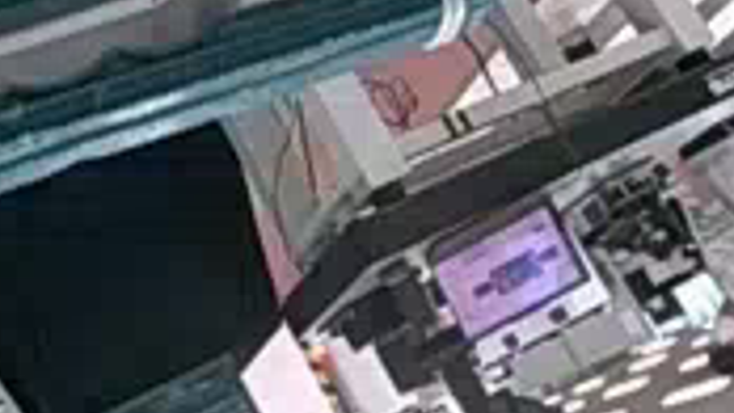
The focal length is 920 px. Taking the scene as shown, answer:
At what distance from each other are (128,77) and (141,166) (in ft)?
7.15

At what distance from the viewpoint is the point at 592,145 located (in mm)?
2031

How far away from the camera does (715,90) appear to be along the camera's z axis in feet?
7.17

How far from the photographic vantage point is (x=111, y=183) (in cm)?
222.3

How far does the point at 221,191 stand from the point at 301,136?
40.4 centimetres

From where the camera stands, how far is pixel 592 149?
6.645 feet

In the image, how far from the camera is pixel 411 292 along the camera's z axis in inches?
81.30

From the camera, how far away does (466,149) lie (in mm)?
2117

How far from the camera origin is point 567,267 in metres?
2.06

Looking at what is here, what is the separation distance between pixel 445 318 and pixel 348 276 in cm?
34.2

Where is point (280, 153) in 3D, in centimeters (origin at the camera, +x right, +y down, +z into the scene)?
(-21.6, -12.4, 223.2)

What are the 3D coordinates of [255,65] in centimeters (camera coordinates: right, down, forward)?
(-2.0, -2.5, 16.4)

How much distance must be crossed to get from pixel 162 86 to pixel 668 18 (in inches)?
92.71

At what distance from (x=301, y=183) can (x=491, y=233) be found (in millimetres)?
454

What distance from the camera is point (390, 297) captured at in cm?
207.7

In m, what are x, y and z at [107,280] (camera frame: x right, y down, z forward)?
(-0.655, 0.186, 2.243)

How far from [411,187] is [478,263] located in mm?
220

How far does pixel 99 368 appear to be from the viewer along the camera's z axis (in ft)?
7.34
